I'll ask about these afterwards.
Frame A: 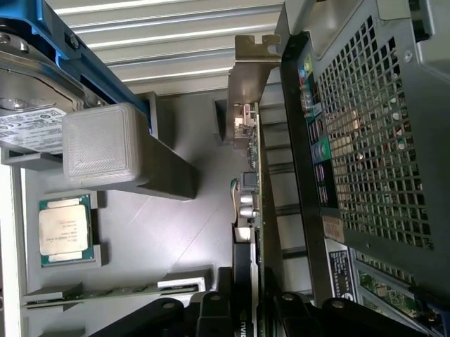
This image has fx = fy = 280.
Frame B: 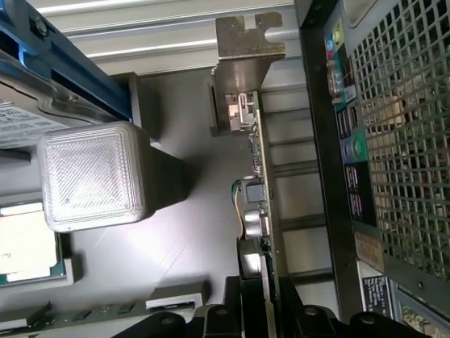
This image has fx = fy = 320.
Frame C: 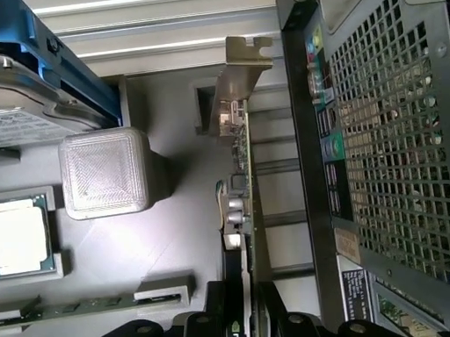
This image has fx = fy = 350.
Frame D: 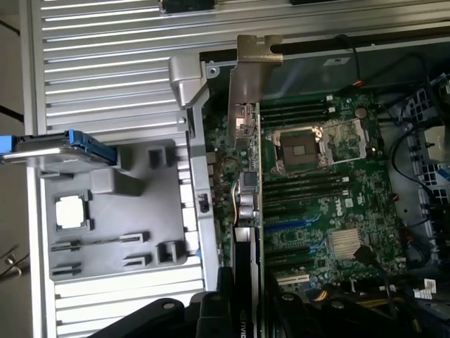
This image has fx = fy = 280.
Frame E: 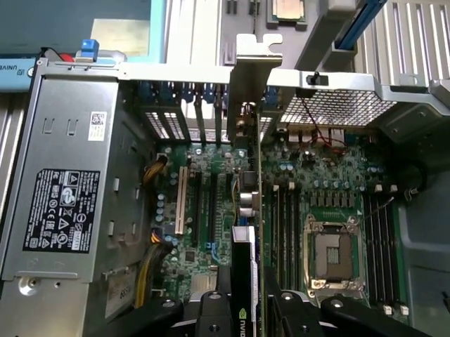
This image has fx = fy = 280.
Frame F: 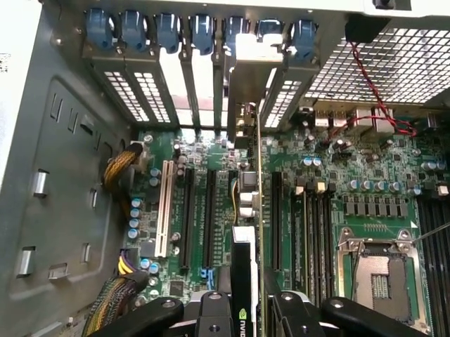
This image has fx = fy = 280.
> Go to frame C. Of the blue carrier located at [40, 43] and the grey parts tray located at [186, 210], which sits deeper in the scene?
grey parts tray
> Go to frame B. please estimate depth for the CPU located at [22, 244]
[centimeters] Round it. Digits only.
22
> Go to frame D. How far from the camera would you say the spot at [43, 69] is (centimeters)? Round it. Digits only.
49
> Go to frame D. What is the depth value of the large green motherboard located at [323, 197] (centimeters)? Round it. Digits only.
44
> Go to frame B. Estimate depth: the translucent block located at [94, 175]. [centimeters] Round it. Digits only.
9
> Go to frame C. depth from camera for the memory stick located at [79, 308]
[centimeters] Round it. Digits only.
24
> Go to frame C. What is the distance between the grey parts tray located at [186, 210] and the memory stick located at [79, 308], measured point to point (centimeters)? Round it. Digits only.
10
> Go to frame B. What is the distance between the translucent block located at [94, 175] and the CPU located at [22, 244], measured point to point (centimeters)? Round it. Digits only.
17
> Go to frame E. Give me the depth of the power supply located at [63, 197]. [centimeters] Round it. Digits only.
22
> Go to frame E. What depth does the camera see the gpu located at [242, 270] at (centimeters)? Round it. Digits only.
11
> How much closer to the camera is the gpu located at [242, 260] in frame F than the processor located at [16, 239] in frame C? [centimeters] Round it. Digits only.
12
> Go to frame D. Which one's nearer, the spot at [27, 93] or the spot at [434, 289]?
spot at [434, 289]
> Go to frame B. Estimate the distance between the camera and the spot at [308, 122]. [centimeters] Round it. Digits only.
23
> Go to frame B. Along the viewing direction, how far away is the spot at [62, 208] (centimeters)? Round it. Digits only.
9
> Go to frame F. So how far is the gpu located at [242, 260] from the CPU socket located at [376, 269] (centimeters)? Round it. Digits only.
19
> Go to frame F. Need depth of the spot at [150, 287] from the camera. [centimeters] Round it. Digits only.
24
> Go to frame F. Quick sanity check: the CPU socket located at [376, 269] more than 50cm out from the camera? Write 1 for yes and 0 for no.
0
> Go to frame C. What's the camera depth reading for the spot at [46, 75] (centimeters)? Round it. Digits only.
13
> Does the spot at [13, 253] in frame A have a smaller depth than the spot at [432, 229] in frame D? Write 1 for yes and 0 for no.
1
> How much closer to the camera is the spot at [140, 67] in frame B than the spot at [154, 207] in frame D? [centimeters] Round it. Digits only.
21
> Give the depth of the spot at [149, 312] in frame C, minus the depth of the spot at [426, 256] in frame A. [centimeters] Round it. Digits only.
13
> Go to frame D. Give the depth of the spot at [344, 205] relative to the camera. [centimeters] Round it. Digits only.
44
